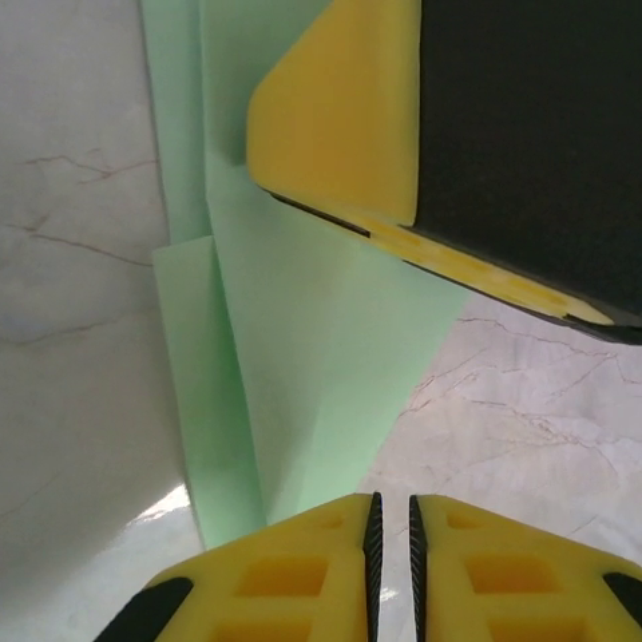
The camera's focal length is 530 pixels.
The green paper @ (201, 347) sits 5 cm from the gripper's fingertips.
